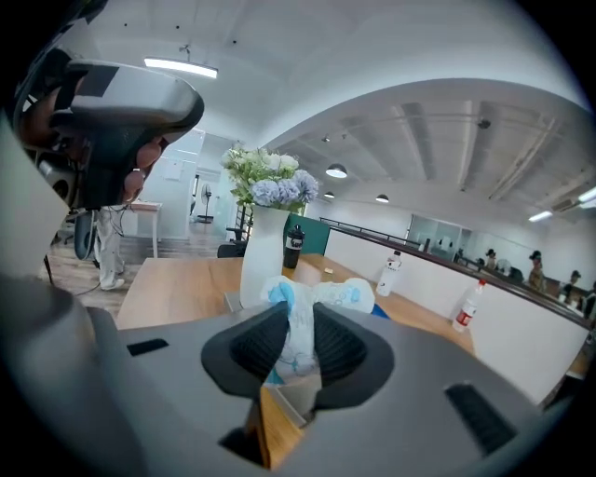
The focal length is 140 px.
Operator: The surface at (403, 274) and the surface at (216, 209): distance?
[A] 39.13m [B] 18.25m [C] 8.51m [D] 3.97m
Robot: D
Operator: The surface at (403, 274) or the surface at (180, 305), which one's closer?
[A] the surface at (180, 305) [B] the surface at (403, 274)
Robot: A
Operator: How much greater is the camera distance to the surface at (244, 124) than to the surface at (182, 143)?
[A] 1.13m [B] 0.54m [C] 0.12m [D] 0.26m
Robot: B
Operator: How much farther away does the surface at (216, 209) sit than the surface at (273, 109)?
[A] 0.58m [B] 0.29m [C] 1.15m
Robot: C
Operator: Could you estimate how far the surface at (177, 271) is from the camera?
[A] 0.41m [B] 0.58m
Robot: A
